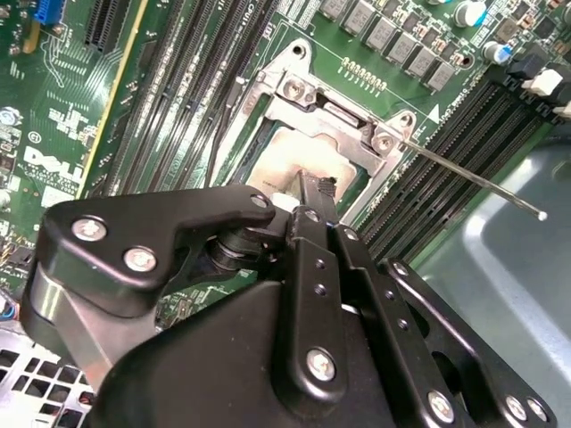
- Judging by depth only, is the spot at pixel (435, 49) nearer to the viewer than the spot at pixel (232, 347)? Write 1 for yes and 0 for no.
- 0
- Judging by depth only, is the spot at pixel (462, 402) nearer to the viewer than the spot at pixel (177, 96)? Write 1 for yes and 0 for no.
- 1
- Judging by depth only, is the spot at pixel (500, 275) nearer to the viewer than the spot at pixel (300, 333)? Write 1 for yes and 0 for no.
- 0
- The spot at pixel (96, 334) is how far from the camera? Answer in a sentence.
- Judging by eye, the spot at pixel (96, 334) is 0.063 meters from the camera.
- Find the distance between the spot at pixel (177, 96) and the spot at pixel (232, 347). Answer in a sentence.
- The real-world distance between the spot at pixel (177, 96) and the spot at pixel (232, 347) is approximately 0.113 meters.
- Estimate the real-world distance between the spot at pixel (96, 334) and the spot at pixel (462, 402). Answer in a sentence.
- The spot at pixel (462, 402) lies at a distance from the spot at pixel (96, 334) of about 0.088 meters.
